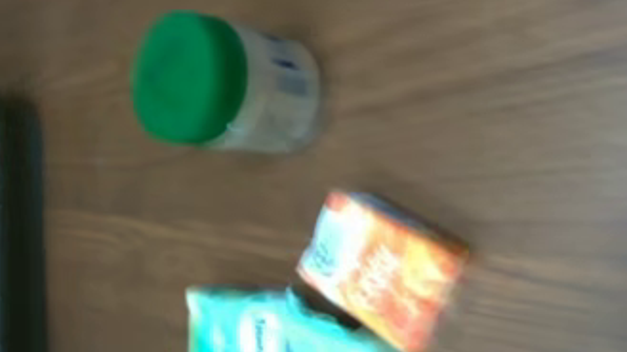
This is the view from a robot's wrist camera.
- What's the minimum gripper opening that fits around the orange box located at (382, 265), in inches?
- 3.0 in
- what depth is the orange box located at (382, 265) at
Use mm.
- 292 mm
